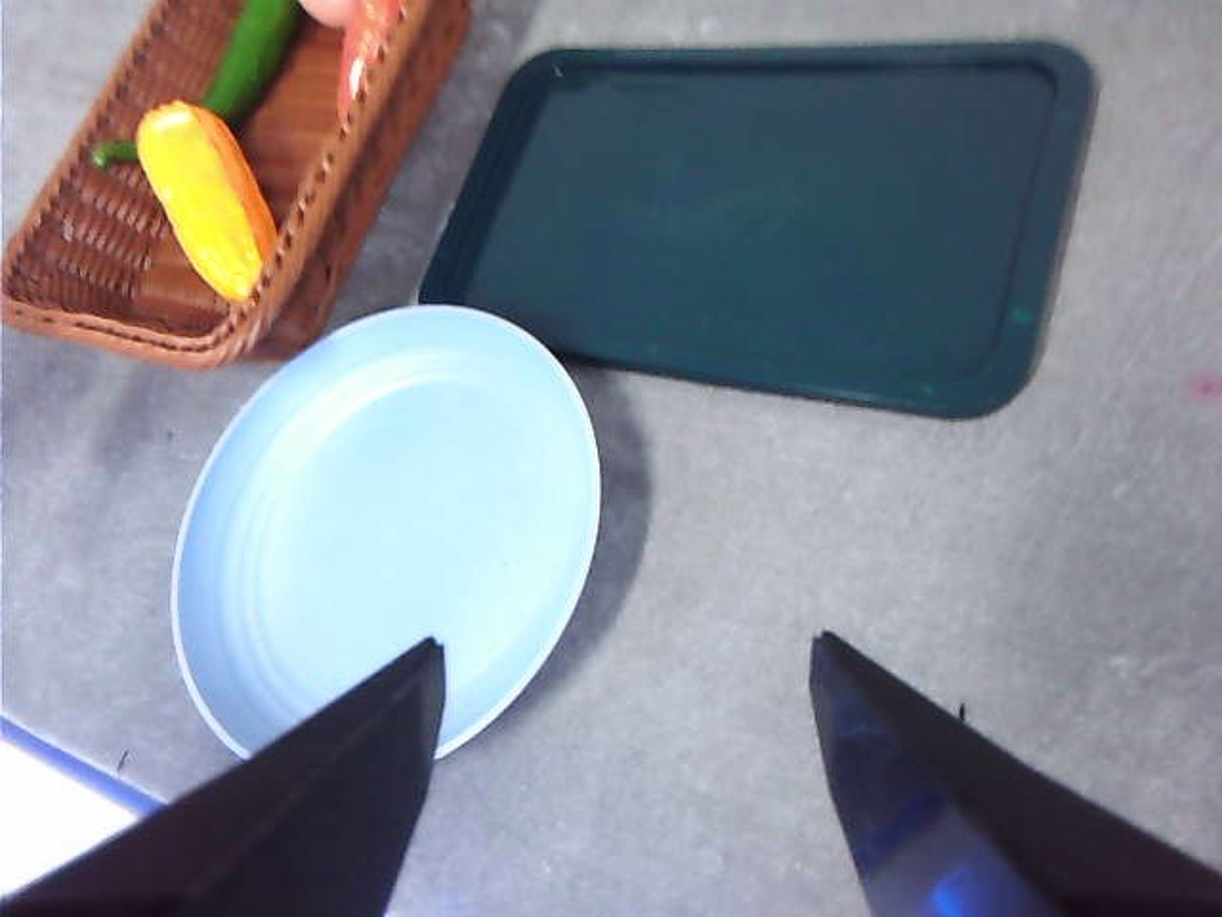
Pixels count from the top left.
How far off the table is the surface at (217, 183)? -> 5.0 cm.
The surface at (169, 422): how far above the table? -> 0.0 cm.
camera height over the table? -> 30.3 cm.
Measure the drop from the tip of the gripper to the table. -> 18.5 cm.
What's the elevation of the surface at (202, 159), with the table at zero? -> 5.4 cm.
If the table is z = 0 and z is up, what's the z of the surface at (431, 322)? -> 2.2 cm.
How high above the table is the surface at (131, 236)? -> 2.7 cm.
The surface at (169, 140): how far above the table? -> 6.2 cm.
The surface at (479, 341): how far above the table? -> 1.7 cm.
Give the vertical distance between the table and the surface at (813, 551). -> 0.0 cm.
